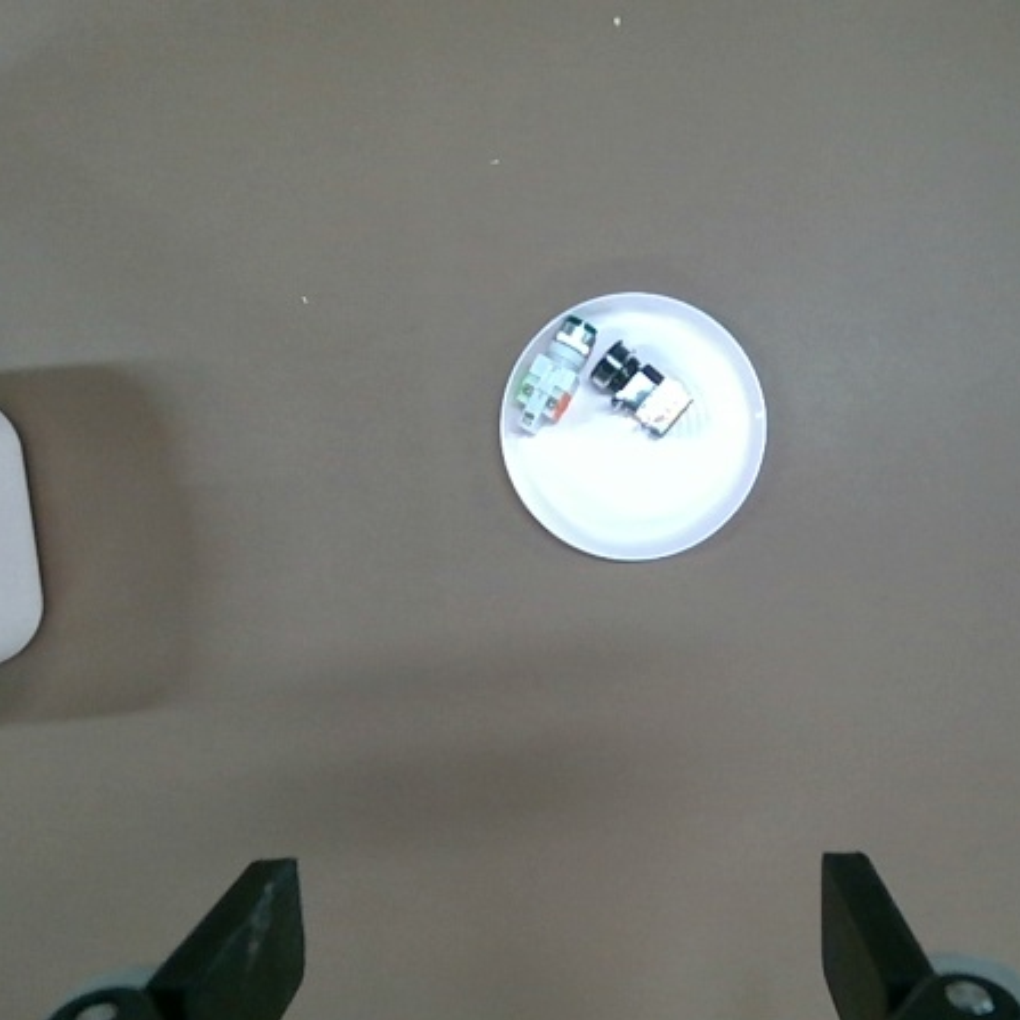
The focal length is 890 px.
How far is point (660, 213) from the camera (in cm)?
61.9
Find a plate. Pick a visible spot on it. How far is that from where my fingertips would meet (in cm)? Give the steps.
Where the fingertips would meet: at (560, 872), depth: about 16.4 cm
Plate: at (621, 491), depth: about 62.6 cm
Ahead = object depth - fingertip depth = 62.6 - 16.4 = 46.2 cm
Right of the fingertips: about 1.3 cm
Down from the fingertips: about -10.2 cm
Total distance = sqrt(ahead^2 + right^2 + down^2) = sqrt(46.2^2 + 1.3^2 + (-10.2)^2) = 47.3 cm
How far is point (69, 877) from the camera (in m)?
0.663
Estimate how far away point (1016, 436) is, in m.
0.621
